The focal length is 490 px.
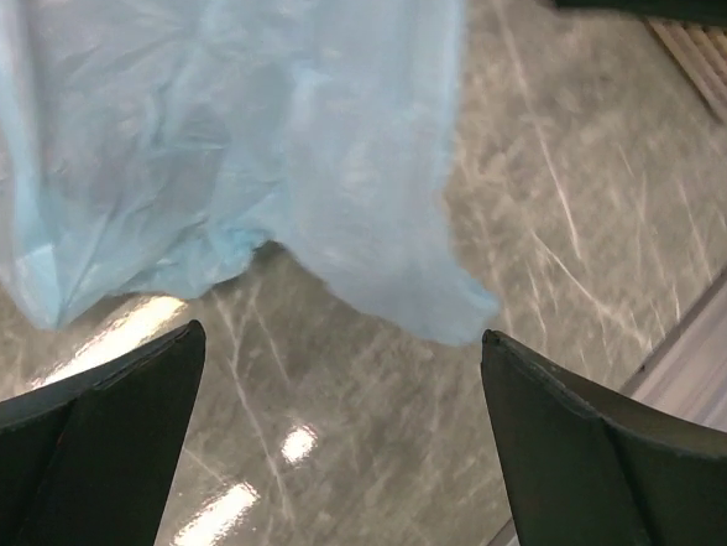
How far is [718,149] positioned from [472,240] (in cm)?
27.6

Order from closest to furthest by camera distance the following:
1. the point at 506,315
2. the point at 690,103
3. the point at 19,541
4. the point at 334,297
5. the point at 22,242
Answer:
the point at 19,541 → the point at 22,242 → the point at 334,297 → the point at 506,315 → the point at 690,103

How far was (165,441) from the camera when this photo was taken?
121 millimetres

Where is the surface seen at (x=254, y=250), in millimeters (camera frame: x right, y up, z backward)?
(-72, 14, -318)

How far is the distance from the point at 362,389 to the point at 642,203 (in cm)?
29.2

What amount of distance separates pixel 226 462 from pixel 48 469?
0.247 meters

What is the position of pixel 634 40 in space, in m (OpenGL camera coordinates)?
(0.245, 0.209, -0.436)

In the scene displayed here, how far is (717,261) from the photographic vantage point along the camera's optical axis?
0.434 meters

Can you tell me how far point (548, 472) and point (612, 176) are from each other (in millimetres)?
381

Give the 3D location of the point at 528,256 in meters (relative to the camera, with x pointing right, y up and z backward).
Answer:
(0.130, 0.012, -0.381)

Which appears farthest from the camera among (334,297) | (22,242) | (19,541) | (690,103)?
(690,103)

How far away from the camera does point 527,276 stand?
379 millimetres

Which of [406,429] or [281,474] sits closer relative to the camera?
[281,474]

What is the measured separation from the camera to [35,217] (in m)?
0.260

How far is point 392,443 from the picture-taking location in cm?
33.5

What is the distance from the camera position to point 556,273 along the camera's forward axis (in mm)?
387

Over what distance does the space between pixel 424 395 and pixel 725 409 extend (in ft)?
0.925

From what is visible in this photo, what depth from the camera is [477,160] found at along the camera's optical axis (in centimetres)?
37.8

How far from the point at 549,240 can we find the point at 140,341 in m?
0.310

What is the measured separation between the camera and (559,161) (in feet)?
1.311

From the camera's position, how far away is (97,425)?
3.55 inches

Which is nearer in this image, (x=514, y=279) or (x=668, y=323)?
(x=514, y=279)

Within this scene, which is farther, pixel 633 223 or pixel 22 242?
pixel 633 223
